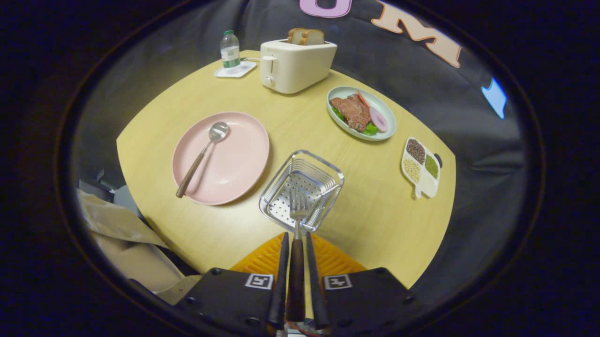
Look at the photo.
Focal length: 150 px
Prompt: What's the length of the vector from the spot at (256, 178) to the spot at (267, 180)?
(a) 4.5 cm (b) 2.9 cm
Response: b

Prompt: What's the length of the vector from the spot at (337, 131) to the spot at (350, 189)?
(a) 15.4 cm (b) 24.7 cm
Response: a

Prompt: What's the length of the vector from the spot at (183, 186) to the spot at (343, 277)?
(a) 123.5 cm (b) 58.2 cm (c) 27.4 cm (d) 12.9 cm
Response: c

Prompt: What's the z-distance of the spot at (375, 211) from the camera?
(a) 28.0 cm (b) 55.8 cm (c) 14.1 cm (d) 110.9 cm
Response: a

Prompt: Identify the one closer to the camera: the spot at (183, 186) or the spot at (337, 131).
(a) the spot at (337, 131) (b) the spot at (183, 186)
Response: b

